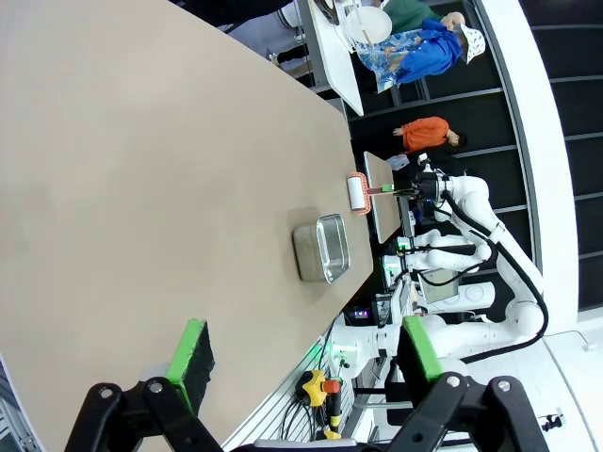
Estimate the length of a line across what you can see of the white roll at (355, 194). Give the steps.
Real size ≈ 10.6 cm
Opposite edges: (353, 177), (358, 209)
Apparent size = sqrt((358 - 353)^2 + (209 - 177)^2) = 32 px
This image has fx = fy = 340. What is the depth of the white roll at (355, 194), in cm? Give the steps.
Depth = focal length * real size / apparent size = 340 * 10.6 / 32 = 112.6 cm
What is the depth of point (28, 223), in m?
0.205
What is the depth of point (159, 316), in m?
0.321
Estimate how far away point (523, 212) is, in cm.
309.2
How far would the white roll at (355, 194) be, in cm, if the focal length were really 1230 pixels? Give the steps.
Depth = focal length * real size / apparent size = 1230 * 10.6 / 32 = 407.4 cm
